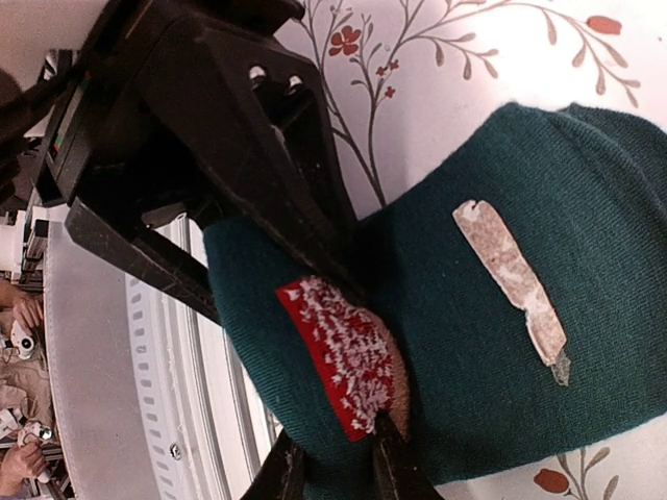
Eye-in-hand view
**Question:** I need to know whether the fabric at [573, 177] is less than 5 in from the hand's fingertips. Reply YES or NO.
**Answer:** YES

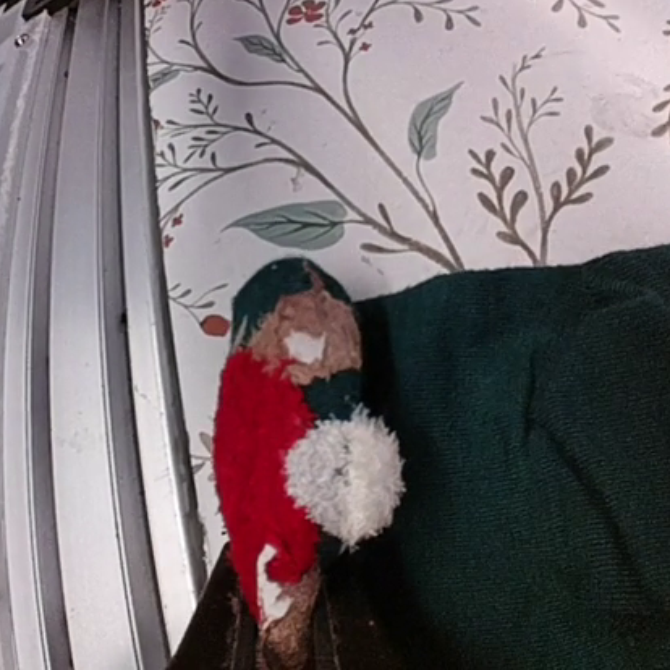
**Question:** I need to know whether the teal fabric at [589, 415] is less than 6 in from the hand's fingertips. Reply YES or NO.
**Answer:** YES

